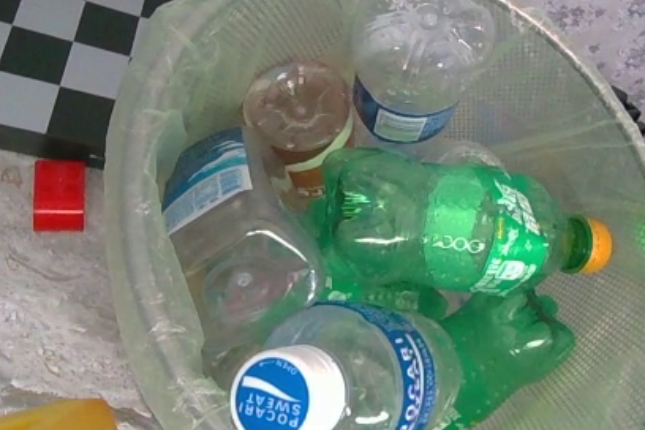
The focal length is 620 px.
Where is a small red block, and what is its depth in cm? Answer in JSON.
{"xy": [57, 201], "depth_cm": 43.7}
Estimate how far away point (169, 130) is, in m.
0.224
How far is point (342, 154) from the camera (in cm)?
27.8
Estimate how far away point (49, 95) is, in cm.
43.8
